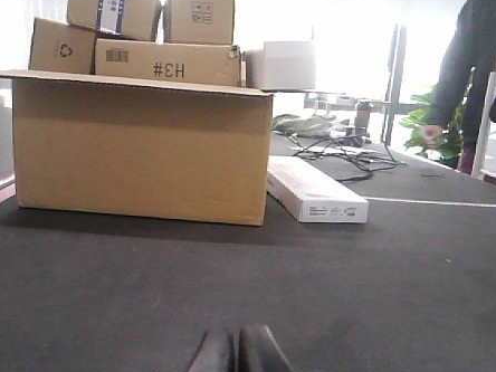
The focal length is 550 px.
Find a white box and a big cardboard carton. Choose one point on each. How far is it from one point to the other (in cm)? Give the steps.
White box: at (307, 192), depth ~ 111.6 cm
Big cardboard carton: at (106, 144), depth ~ 95.8 cm
Difference across the image ~ 37.5 cm
Depth difference = 111.6 - 95.8 = 15.8 cm
Distance = sqrt(difference across the image**2 + depth difference**2) = sqrt(37.5**2 + 15.8**2) = 40.7 cm
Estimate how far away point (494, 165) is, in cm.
175.1
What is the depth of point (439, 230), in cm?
108.0
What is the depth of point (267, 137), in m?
0.958
